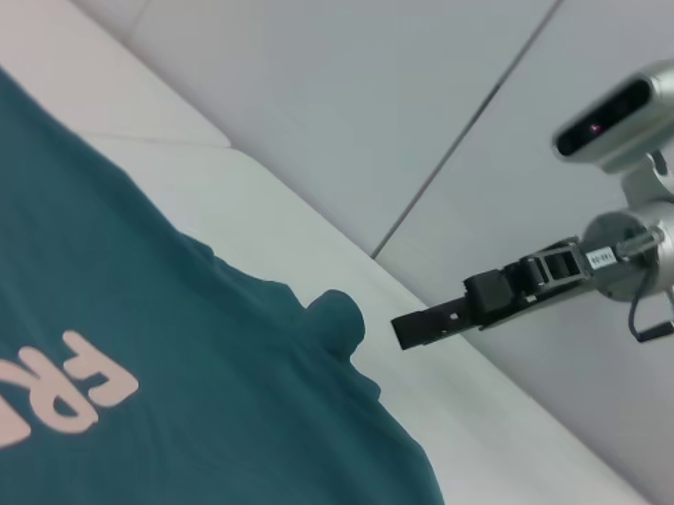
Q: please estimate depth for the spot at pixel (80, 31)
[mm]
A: 905mm
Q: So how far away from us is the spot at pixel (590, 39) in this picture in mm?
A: 781mm
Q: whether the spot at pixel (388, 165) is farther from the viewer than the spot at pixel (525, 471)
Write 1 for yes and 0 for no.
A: 1
